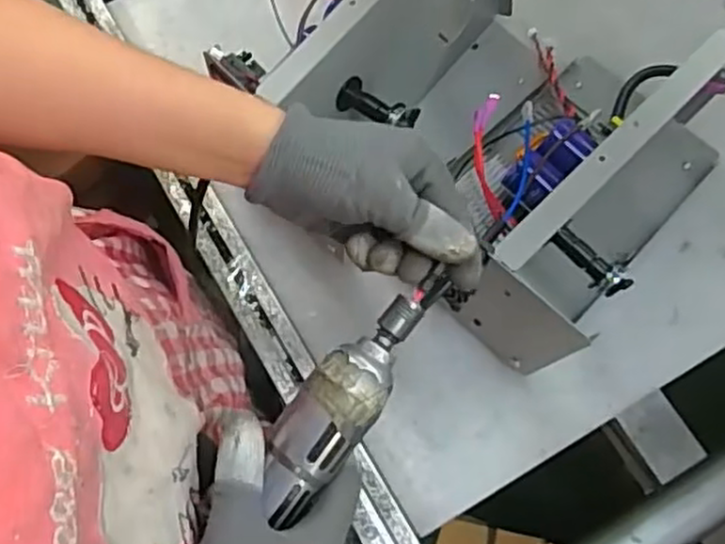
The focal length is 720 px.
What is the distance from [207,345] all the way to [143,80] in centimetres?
20.2

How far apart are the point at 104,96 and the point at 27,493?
21.1cm

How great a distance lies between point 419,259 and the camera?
398 mm

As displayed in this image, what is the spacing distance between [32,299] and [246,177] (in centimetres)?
15.8

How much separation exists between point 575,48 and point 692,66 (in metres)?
0.190

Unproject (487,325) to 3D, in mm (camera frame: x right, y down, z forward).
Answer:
(99, 43, 597)

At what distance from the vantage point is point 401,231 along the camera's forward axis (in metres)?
0.380

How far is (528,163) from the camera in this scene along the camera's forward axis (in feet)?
1.747

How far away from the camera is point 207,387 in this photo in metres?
0.460

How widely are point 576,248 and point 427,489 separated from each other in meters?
0.232

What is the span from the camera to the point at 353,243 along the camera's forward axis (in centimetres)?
39.9

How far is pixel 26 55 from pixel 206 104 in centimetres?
9.2

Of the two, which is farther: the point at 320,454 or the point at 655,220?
the point at 655,220

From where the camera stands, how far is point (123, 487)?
0.979 ft

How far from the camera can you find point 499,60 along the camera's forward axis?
27.41 inches

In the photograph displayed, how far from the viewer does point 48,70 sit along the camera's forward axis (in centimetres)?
34.6

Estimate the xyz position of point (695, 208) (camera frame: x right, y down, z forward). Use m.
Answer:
(0.292, -0.057, 0.672)

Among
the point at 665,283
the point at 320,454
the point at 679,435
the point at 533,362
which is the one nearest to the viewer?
the point at 320,454

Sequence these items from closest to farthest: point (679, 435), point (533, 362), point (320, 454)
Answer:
point (320, 454)
point (533, 362)
point (679, 435)

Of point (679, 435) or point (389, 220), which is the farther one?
point (679, 435)

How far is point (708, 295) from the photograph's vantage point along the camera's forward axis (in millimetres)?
663

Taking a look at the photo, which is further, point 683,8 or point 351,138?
point 683,8

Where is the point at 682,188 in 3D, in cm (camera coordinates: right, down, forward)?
(28.2, -7.5, 67.3)
